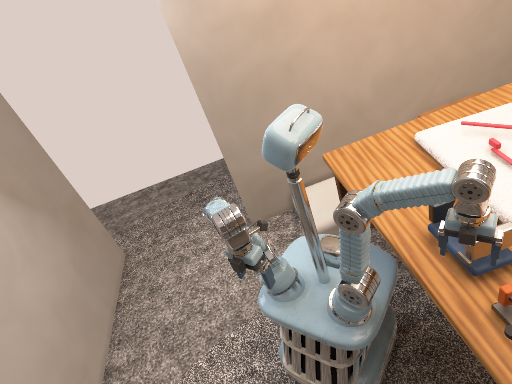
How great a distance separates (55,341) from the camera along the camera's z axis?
67.56 inches

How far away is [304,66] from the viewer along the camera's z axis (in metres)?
2.06

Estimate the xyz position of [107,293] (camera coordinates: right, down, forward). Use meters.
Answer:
(-1.019, 0.697, 2.346)

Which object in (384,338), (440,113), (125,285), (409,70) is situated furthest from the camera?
(125,285)

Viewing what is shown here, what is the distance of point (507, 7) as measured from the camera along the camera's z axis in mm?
2106

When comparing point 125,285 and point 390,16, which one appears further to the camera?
point 125,285

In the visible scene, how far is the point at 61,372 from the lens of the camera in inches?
66.10

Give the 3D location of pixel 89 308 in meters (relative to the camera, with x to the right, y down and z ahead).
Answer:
(-1.017, 0.712, 2.087)

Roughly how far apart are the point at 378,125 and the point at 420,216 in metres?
1.33

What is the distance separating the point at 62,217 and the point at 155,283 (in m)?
0.76

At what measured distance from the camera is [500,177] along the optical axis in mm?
1160

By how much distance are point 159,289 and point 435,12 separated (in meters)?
2.50

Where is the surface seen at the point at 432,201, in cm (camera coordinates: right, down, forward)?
(39.1, 2.1, 75.7)

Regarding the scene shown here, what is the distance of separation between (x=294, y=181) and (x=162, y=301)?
1.60 m

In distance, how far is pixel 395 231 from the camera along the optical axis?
1.18 m

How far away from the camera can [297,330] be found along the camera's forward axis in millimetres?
1327

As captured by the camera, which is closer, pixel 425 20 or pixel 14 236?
pixel 14 236

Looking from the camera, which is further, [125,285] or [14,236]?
[125,285]

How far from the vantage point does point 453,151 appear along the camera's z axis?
133.9 centimetres

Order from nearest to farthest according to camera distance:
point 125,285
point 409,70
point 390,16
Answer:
point 390,16 < point 409,70 < point 125,285

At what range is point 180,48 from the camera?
1.88 metres

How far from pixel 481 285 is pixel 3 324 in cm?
180.6

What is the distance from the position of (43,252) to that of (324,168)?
72.51 inches
